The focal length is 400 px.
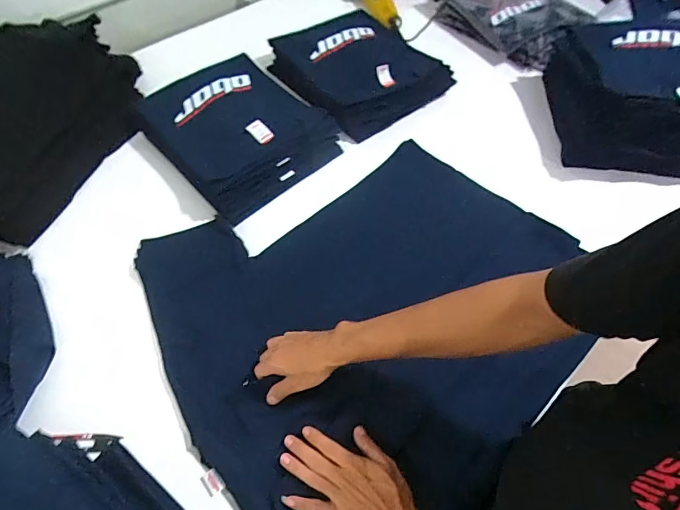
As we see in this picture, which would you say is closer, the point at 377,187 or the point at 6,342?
the point at 6,342

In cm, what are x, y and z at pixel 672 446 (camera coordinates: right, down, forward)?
(41.9, 24.2, 49.7)

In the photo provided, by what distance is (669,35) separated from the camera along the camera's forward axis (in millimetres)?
865

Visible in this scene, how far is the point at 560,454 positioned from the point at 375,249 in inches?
17.56

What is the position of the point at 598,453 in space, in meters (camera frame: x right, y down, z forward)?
(0.347, 0.267, 0.527)

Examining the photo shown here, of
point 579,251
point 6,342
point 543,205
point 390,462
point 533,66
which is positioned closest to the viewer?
point 390,462

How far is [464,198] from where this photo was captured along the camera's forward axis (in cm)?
81.8

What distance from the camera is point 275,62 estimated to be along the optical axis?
102.7 centimetres

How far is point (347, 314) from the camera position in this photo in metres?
0.741

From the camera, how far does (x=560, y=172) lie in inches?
34.49

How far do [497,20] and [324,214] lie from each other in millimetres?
754

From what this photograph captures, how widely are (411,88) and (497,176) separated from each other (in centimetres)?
37.8

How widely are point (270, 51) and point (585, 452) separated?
3.435 feet

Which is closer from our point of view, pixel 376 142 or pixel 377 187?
pixel 377 187

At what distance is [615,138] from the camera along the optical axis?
0.856 m

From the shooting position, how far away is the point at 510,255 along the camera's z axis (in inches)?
29.80

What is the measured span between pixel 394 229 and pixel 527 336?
16.52 inches

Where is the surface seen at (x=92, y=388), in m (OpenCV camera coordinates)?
(-0.373, 0.201, 0.585)

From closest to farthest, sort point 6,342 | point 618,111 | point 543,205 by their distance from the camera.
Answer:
point 6,342 < point 618,111 < point 543,205

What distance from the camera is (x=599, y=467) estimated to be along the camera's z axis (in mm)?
524

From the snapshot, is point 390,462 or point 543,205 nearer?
point 390,462

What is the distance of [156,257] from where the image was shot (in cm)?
69.1

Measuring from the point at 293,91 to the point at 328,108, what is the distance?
138 mm
